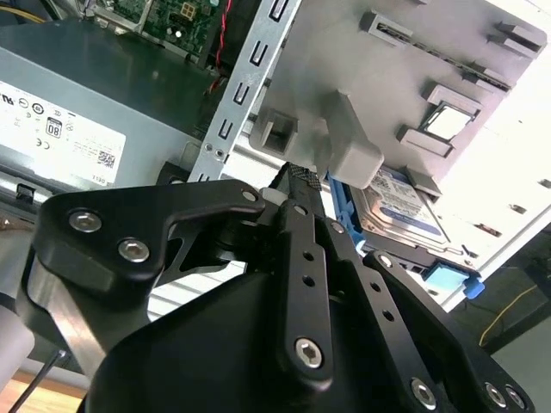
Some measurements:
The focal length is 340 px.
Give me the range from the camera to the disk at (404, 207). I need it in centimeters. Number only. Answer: 30
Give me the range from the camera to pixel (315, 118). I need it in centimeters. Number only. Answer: 35
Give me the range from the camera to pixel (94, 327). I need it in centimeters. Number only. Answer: 6
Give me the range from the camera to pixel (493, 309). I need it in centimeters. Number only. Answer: 165
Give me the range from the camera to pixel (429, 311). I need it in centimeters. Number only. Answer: 10
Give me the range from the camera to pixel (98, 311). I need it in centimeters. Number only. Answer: 7
